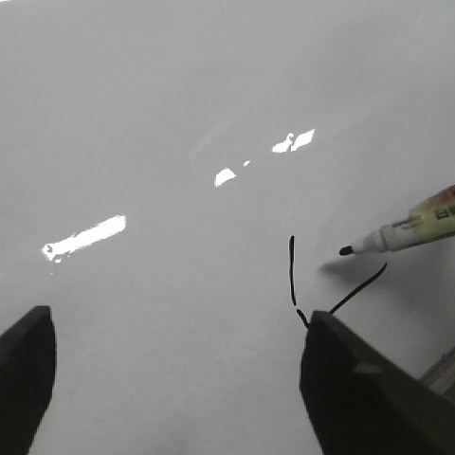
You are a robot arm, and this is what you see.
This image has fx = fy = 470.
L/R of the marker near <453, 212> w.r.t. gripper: right
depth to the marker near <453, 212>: 23.6 cm
